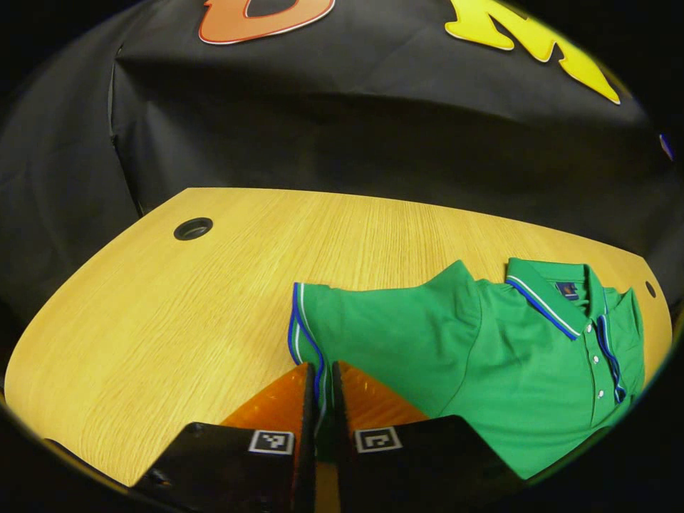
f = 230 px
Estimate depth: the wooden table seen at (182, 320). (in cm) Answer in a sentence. From the viewpoint of this photo, the wooden table seen at (182, 320) is 13cm away.
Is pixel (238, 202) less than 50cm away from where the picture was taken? Yes.
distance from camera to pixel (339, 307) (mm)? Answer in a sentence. Pixel (339, 307) lies at roughly 160mm from the camera.
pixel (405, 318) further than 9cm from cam Yes.
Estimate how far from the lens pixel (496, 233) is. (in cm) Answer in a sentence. Pixel (496, 233) is at a depth of 26cm.
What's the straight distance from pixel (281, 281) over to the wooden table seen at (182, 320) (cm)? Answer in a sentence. The wooden table seen at (182, 320) lies at a distance from pixel (281, 281) of about 9cm.
